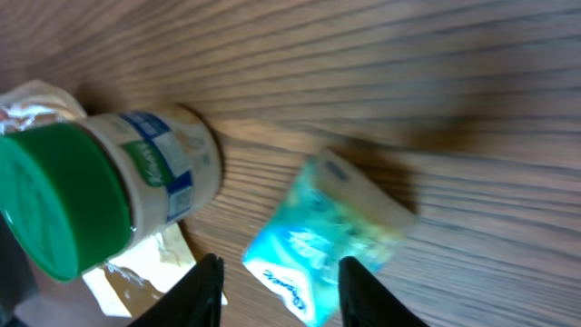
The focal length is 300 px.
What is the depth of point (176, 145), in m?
0.145
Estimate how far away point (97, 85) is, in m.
0.212
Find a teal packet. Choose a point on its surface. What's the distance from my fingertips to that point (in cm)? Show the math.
Where the fingertips would meet: at (287, 270), depth ≈ 9.5 cm
Teal packet: at (338, 221), depth ≈ 11.3 cm
Forward = object depth − fingertip depth = 11.3 − 9.5 = 1.8 cm
Right of the fingertips ≈ 1.9 cm
Down from the fingertips ≈ -1.2 cm
Distance = √(forward² + right² + down²) = √(1.8² + 1.9² + (-1.2)²) = 2.9 cm
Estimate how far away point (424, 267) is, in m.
0.132
